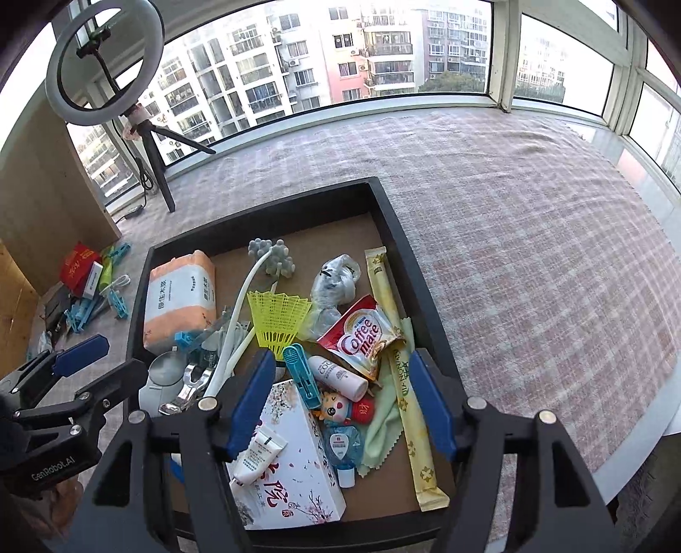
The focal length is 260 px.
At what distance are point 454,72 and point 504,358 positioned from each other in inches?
24.59

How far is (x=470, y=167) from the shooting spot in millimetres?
347

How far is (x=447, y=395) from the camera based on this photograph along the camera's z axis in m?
0.079

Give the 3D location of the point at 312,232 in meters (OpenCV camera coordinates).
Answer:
(-0.036, -0.063, 0.315)

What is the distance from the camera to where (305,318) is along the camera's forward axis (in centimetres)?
22.7

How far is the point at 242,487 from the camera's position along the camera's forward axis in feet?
0.460

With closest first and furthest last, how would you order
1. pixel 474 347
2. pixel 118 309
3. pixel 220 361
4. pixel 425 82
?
pixel 220 361 < pixel 474 347 < pixel 118 309 < pixel 425 82

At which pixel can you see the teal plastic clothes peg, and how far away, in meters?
[302,374], 0.189 meters

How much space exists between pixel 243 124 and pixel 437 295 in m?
0.523

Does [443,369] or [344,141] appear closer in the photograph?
[443,369]

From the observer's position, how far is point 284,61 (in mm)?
372

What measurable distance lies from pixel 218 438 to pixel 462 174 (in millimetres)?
411

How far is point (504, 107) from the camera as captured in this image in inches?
18.06

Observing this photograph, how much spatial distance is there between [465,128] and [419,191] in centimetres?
24.9

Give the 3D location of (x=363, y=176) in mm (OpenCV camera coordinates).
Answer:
(32, -158, 362)

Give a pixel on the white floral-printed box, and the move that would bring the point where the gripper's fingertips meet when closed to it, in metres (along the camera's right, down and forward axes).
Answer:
(290, 460), offset (-0.039, 0.092, 0.028)

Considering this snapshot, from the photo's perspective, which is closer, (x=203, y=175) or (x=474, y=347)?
(x=474, y=347)

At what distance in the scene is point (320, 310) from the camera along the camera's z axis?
0.229 metres

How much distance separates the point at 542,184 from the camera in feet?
1.028
